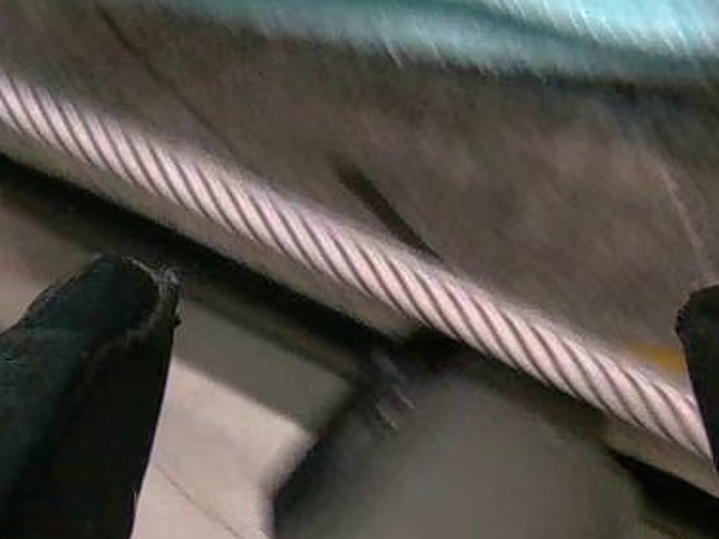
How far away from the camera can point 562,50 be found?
10.1 cm

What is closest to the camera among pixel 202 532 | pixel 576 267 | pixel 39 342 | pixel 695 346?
pixel 39 342

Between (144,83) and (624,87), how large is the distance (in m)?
0.10

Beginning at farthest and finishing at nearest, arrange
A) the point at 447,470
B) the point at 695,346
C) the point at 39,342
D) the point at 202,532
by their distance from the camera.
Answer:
the point at 202,532 → the point at 447,470 → the point at 695,346 → the point at 39,342

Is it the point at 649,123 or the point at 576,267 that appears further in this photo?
the point at 576,267

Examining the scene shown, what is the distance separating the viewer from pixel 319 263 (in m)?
0.18

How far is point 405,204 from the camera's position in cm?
15.1

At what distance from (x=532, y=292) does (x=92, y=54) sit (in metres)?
0.10

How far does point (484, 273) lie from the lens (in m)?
0.15

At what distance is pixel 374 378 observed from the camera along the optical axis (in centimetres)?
20.6

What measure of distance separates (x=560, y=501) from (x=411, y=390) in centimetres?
4.4

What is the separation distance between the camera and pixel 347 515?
15.9cm

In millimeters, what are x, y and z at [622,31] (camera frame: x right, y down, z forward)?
(32, -29, 94)

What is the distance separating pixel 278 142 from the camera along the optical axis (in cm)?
15.8

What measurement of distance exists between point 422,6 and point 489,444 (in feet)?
0.35

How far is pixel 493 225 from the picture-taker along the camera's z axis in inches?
5.62

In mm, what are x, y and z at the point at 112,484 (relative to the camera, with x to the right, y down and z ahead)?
(-24, 21, 76)

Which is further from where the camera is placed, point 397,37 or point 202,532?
point 202,532

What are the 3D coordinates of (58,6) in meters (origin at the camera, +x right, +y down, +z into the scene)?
(-0.062, -0.054, 0.159)

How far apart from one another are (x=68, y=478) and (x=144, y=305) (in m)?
0.03

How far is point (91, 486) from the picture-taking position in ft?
0.23

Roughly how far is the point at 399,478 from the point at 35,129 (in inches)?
4.87

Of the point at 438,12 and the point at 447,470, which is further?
the point at 447,470
